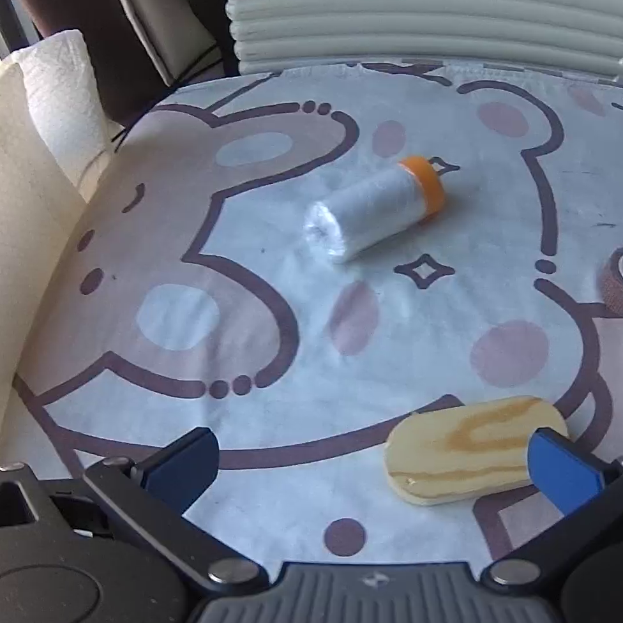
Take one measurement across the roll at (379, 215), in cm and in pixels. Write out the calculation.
True span ≈ 4.0 cm
Edge pixels: (361, 180), (390, 236)
Span in pixels = √((390 - 361)² + (236 - 180)²) = 63 px
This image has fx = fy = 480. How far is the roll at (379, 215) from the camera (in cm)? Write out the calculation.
Depth = focal length · true span / span in pixels = 480 · 4.0 / 63 = 30.5 cm
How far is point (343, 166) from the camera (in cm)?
35.7
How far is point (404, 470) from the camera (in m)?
0.22
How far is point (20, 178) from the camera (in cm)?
29.0
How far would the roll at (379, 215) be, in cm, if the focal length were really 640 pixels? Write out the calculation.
Depth = focal length · true span / span in pixels = 640 · 4.0 / 63 = 40.6 cm
